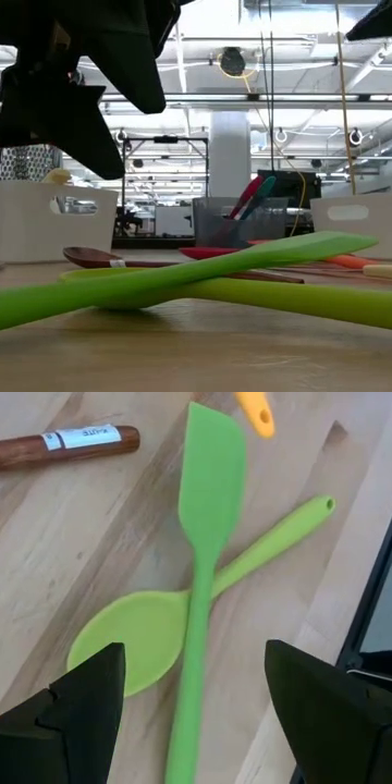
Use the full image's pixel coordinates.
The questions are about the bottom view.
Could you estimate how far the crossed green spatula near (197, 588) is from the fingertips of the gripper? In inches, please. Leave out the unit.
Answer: 2.5
